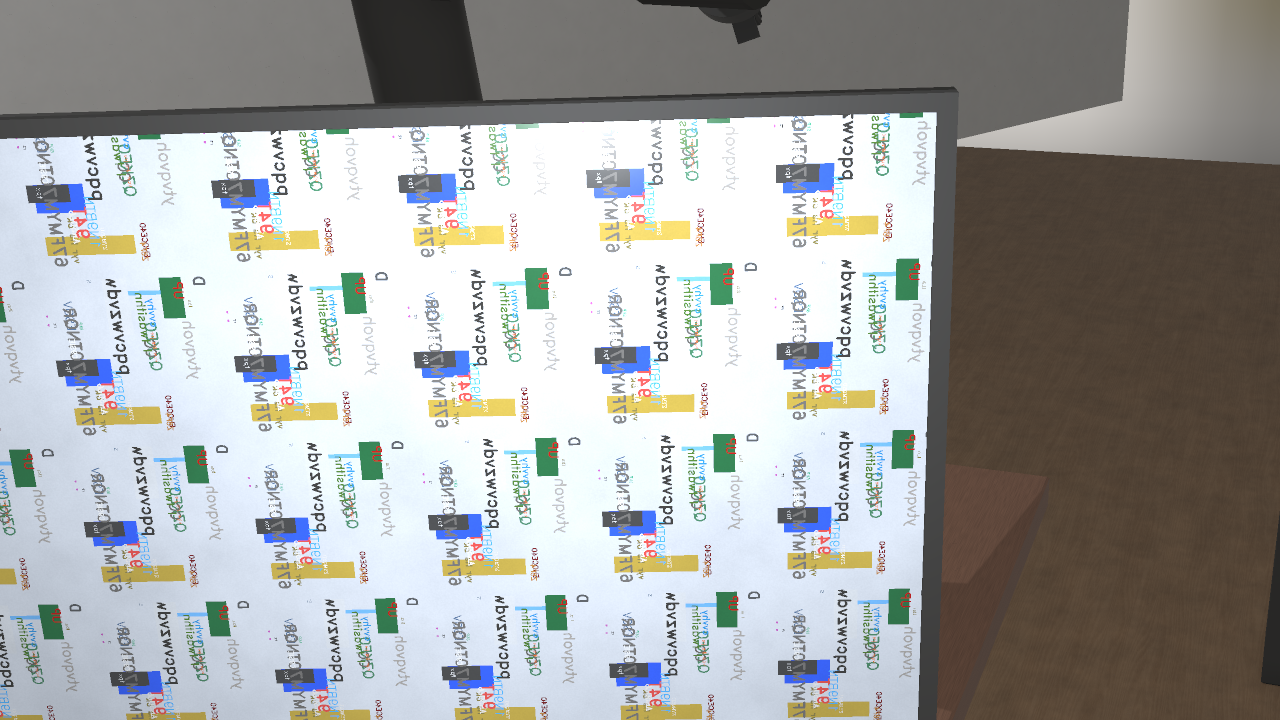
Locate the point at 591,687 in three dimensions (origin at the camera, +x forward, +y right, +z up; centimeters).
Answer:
(78.0, -2.3, -15.7)

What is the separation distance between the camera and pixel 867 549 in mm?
750

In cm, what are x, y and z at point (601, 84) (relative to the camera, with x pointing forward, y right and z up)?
(479.4, -11.3, 81.1)

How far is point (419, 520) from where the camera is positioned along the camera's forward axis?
75.0cm

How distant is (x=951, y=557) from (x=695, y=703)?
55.4 centimetres

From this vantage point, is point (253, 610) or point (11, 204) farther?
point (253, 610)

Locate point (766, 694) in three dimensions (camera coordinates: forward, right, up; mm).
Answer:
(779, 61, -160)

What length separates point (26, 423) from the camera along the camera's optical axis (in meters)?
0.738

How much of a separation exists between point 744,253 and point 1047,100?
5604 millimetres

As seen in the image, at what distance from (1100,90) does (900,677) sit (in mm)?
5791

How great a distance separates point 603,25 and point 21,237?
4.143 meters

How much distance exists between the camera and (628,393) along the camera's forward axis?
0.725 meters

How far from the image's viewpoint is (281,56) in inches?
164.04

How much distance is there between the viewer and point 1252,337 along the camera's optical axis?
12.573 feet

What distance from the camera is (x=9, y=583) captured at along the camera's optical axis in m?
0.767

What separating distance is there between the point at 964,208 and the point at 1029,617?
2.482 m

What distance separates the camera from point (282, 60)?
417.1 cm

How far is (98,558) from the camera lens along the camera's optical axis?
0.761 meters

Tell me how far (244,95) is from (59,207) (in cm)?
356.7

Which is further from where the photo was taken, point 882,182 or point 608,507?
point 608,507
